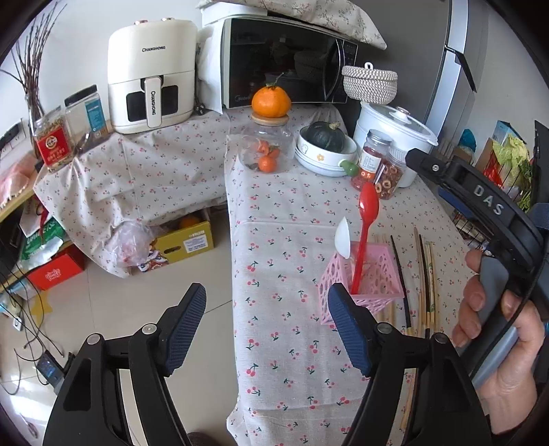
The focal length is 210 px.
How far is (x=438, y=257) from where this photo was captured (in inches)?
14.24

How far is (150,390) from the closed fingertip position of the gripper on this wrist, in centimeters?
9.6

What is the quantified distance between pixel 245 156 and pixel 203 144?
158mm

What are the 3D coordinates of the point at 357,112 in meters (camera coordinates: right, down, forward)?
(0.349, -0.467, 0.673)

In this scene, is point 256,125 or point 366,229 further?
point 256,125

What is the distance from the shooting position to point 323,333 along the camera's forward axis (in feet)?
0.850

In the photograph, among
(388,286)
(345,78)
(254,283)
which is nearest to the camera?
(388,286)

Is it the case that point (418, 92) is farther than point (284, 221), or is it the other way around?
point (418, 92)

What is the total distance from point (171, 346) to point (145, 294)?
0.639 meters

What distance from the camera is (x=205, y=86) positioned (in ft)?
1.476

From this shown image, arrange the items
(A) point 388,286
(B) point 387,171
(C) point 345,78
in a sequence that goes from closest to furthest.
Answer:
(A) point 388,286
(B) point 387,171
(C) point 345,78

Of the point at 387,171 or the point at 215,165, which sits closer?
the point at 387,171

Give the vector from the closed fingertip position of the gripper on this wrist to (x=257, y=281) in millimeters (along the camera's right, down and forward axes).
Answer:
(-16, 39, 175)

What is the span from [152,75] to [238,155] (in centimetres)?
30.0

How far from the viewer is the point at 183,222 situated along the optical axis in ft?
2.039

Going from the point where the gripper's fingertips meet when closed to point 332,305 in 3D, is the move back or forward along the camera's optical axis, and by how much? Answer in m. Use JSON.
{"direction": "back", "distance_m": 0.026}

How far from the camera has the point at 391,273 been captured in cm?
21.7

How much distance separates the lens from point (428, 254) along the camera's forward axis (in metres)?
0.360

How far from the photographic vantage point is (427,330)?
0.250 m

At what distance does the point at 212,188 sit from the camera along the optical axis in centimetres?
61.2

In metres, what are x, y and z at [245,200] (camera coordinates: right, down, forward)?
(-0.046, -0.062, 0.415)

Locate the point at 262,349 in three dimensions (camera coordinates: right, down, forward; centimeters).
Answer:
(-0.7, 15.0, 24.0)

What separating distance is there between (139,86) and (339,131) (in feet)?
1.619

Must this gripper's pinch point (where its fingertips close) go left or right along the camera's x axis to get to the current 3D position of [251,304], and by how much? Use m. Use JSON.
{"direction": "left", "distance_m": 0.023}

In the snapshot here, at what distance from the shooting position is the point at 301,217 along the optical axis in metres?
0.396

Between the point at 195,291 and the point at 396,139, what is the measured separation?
0.514 metres

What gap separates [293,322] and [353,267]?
110 millimetres
